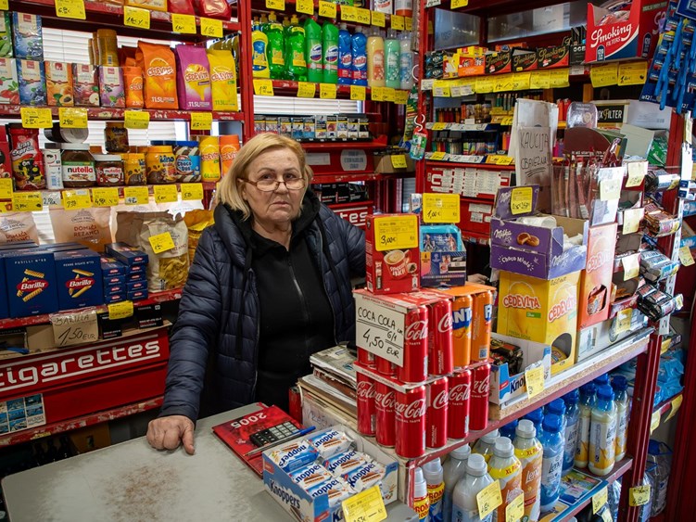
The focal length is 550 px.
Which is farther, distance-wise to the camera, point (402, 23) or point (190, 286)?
point (402, 23)

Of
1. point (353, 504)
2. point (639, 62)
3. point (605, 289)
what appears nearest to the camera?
point (353, 504)

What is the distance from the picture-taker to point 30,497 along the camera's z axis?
130 centimetres

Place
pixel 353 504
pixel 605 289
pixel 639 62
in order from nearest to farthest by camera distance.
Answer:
1. pixel 353 504
2. pixel 605 289
3. pixel 639 62

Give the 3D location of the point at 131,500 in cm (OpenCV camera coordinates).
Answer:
(-51, 56, 130)

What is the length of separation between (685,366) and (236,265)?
2.58 m

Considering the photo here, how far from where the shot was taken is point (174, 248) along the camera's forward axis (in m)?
3.03

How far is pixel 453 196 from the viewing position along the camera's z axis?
4.68 ft

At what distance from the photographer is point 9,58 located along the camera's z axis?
2.55 metres

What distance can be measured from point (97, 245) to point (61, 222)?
0.72 ft

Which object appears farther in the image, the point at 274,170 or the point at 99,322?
the point at 99,322

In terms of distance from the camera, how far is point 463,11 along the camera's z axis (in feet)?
13.4

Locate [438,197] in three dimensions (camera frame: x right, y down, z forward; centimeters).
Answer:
(24, -17, 144)

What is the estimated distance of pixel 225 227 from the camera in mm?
2136

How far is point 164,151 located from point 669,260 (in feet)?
8.34

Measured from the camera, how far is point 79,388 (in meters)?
2.86

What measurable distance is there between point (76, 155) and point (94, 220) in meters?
0.43

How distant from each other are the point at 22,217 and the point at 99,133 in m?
2.49

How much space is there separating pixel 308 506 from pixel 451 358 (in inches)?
18.0

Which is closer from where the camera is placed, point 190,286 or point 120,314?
point 190,286

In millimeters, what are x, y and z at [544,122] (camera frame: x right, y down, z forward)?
(678, -477, 1903)

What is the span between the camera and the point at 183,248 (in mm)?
3073

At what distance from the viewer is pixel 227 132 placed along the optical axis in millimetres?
3702
